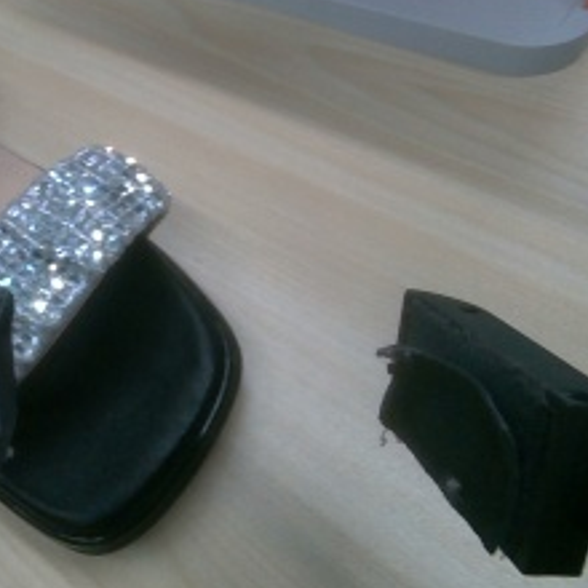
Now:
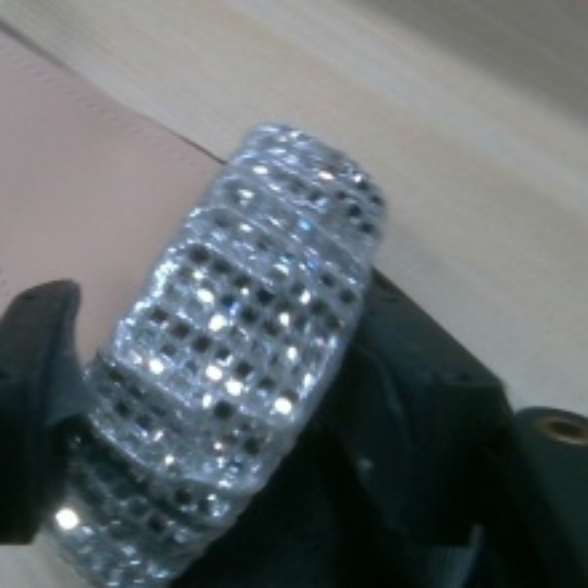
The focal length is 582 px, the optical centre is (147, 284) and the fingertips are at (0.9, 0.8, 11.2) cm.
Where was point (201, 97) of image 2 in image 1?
[73, 147]
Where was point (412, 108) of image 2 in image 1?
[216, 136]
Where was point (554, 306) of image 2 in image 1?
[309, 246]
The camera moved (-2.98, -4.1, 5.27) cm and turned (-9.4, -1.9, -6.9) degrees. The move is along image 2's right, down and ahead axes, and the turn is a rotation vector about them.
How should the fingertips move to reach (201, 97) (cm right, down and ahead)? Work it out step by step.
Match in image 1: (73, 147)
Lens distortion: small
With the camera's turn undone = (73, 147) rotated by (9.4, 1.9, 6.9) degrees = (113, 35)
Parallax in x = 113 − 201 = -88 px
Pixels from centre = 113 − 147 = -34 px
Depth = (focal length × move right − pixels from centre × move ahead) ÷ parallax = (582 × (-2.98) − (-34) × 5.27) ÷ (-88) = (-1734.36 − (-179.18)) ÷ (-88) = -1555.18 ÷ (-88) = 17.7 cm
Right of the camera = (x − centre x) × depth ÷ focal length = (201 − 147) × 17.7 ÷ 582 = 1.6 cm
Down from the camera = (y − centre y) × depth ÷ focal length = (97 − 284) × 17.7 ÷ 582 = -5.7 cm
From the fingertips = (right, down, depth) − fingertips = (1.6, -5.7, 17.7) − (0.9, 0.8, 11.2) = (0.7, -6.5, 6.5) cm
Would the fingertips close on that exact spot? no
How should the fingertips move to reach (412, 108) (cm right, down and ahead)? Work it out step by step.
Match in image 1: (216, 136)
Lens distortion: small
With the camera's turn undone = (216, 136) rotated by (9.4, 1.9, 6.9) degrees = (265, 40)
Parallax in x = 265 − 412 = -147 px
Pixels from centre = 265 − 147 = 118 px
Depth = (focal length × move right − pixels from centre × move ahead) ÷ parallax = (582 × (-2.98) − 118 × 5.27) ÷ (-147) = (-1734.36 − 621.86) ÷ (-147) = -2356.22 ÷ (-147) = 16.0 cm
Right of the camera = (x − centre x) × depth ÷ focal length = (412 − 147) × 16.0 ÷ 582 = 7.3 cm
Down from the camera = (y − centre y) × depth ÷ focal length = (108 − 284) × 16.0 ÷ 582 = -4.8 cm
From the fingertips = (right, down, depth) − fingertips = (7.3, -4.8, 16.0) − (0.9, 0.8, 11.2) = (6.4, -5.6, 4.8) cm
Would the fingertips close on that exact spot? no
